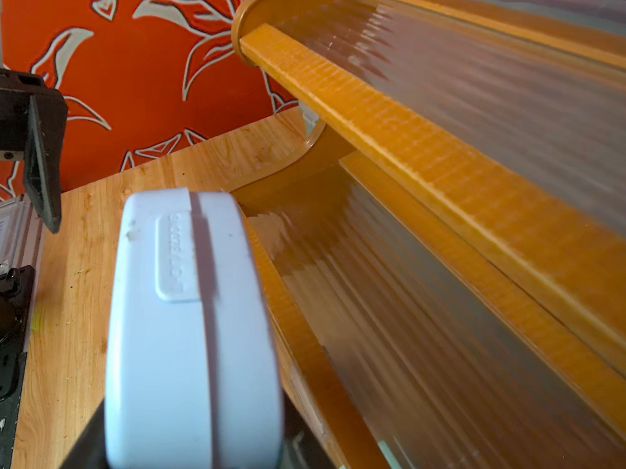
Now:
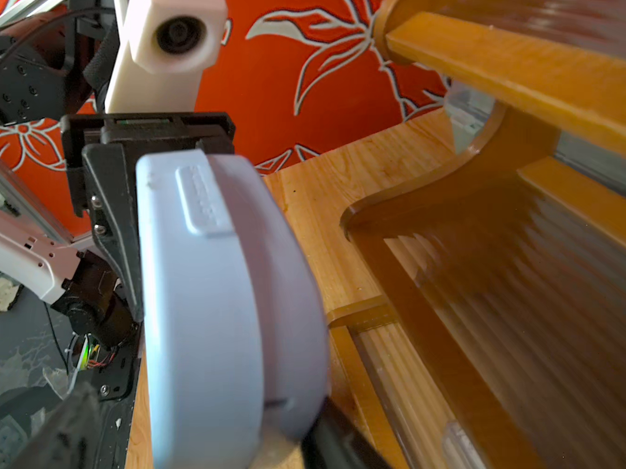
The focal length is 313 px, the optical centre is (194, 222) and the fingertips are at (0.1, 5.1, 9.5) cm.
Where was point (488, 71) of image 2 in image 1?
[301, 83]
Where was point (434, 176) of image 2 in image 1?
[286, 162]
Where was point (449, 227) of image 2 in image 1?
[294, 206]
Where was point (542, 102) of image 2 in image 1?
[327, 111]
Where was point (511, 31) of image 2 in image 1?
[317, 52]
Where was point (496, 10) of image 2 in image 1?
[313, 33]
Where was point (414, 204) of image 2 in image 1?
[270, 186]
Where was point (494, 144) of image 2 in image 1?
[323, 139]
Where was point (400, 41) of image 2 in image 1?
[249, 47]
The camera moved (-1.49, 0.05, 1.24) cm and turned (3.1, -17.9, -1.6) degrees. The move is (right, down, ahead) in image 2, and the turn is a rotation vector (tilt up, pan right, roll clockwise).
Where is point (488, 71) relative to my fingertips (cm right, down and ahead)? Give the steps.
Same point in image 1: (301, 83)
Lens distortion: small
Without the rotation = (301, 83) rotated by (-3.1, 17.9, 1.6) degrees = (428, 85)
Shift in x = 428 - 488 = -60 px
Pixels from centre = 428 - 194 = 234 px
Depth = (focal length * move right - pixels from centre * move ahead) / shift = (313 * (-1.49) - 234 * 1.24) / (-60) = (-466.37 - 290.16) / (-60) = -756.53 / (-60) = 12.6 cm
Right of the camera: about 11.9 cm
Down from the camera: about -5.7 cm
Offset = (right, down, depth) - fingertips = (11.9, -5.7, 12.6) - (0.1, 5.1, 9.5) = (11.8, -10.8, 3.1) cm
If I closed now, would that point be between the fingertips? no
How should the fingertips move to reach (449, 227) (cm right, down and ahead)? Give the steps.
Same point in image 1: (294, 206)
Lens distortion: small
Without the rotation = (294, 206) rotated by (-3.1, 17.9, 1.6) degrees = (418, 227)
Shift in x = 418 - 449 = -31 px
Pixels from centre = 418 - 194 = 224 px
Depth = (focal length * move right - pixels from centre * move ahead) / shift = (313 * (-1.49) - 224 * 1.24) / (-31) = (-466.37 - 277.76) / (-31) = -744.13 / (-31) = 24.0 cm
Right of the camera = (x - centre x) * depth / focal length = (449 - 194) * 24.0 / 313 = 19.6 cm
Down from the camera = (y - centre y) * depth / focal length = (227 - 222) * 24.0 / 313 = 0.4 cm
Offset = (right, down, depth) - fingertips = (19.6, 0.4, 24.0) - (0.1, 5.1, 9.5) = (19.5, -4.7, 14.5) cm
If I closed now, would that point be between the fingertips? no
